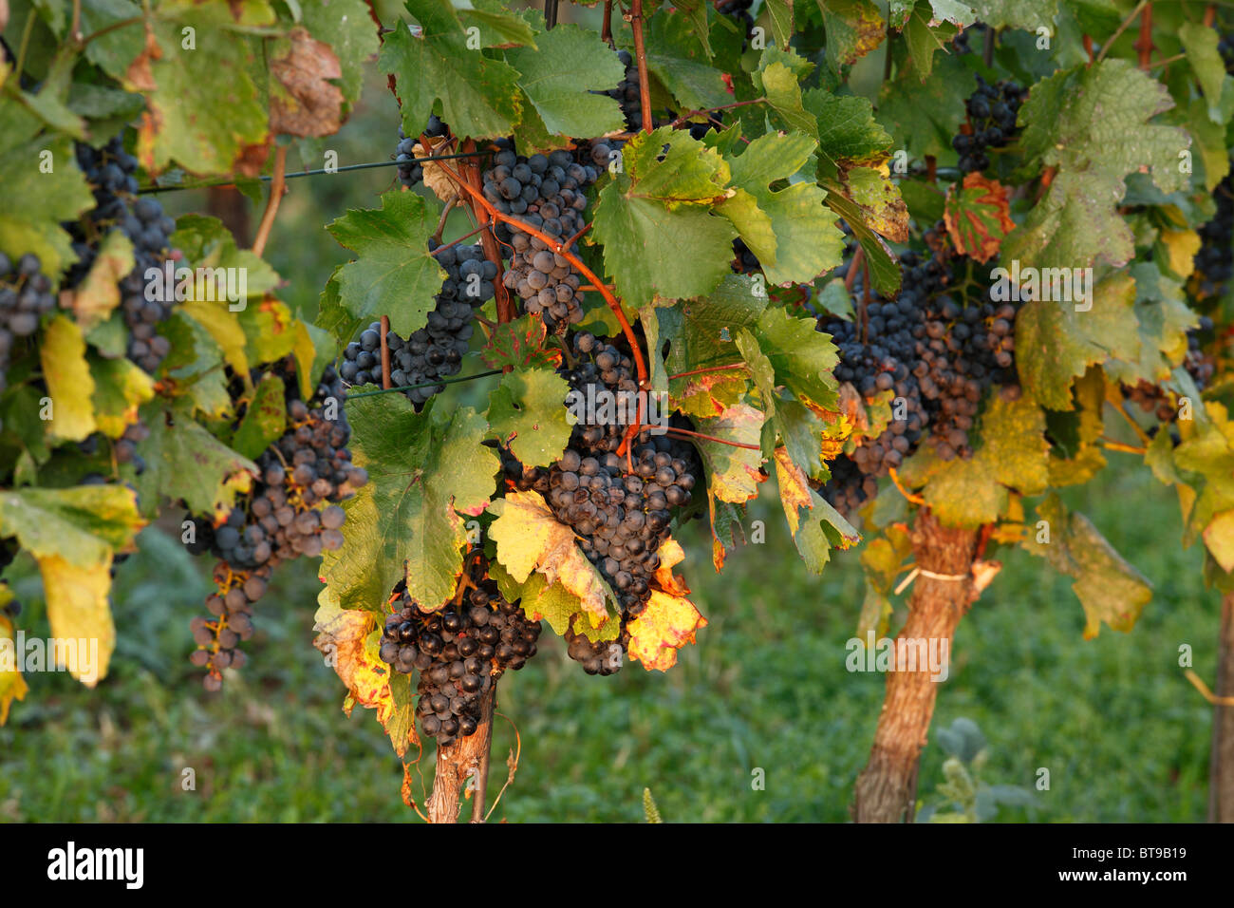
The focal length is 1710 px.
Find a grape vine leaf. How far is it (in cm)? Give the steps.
Position in the image: (408, 501)
Edge pixels: (377, 607), (433, 409)
Size in pixels = √((433 - 377)² + (607 - 409)²) = 206 px
True size ≈ 11.7 cm
Distance = focal length · true size / size in pixels = 1710 · 11.7 / 206 = 97.1 cm
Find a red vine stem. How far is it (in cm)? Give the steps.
Position in the image: (568, 258)
Edge pixels: (442, 164), (645, 360)
Size in pixels = √((645 - 442)² + (360 - 164)²) = 282 px
True size ≈ 16.2 cm
Distance = focal length · true size / size in pixels = 1710 · 16.2 / 282 = 98.2 cm
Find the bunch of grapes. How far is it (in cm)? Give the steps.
Position in the image: (613, 485)
Edge pixels: (591, 335), (618, 666)
Size in pixels = √((618 - 591)² + (666 - 335)²) = 332 px
True size ≈ 19.2 cm
Distance = focal length · true size / size in pixels = 1710 · 19.2 / 332 = 98.9 cm
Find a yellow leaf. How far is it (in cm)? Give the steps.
Position in the image: (362, 668)
Edge pixels: (321, 591), (406, 751)
Size in pixels = √((406 - 321)² + (751 - 591)²) = 181 px
True size ≈ 10.9 cm
Distance = focal length · true size / size in pixels = 1710 · 10.9 / 181 = 103.0 cm
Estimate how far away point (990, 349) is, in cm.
124.8
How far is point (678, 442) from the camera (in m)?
1.035
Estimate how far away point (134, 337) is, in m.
0.797
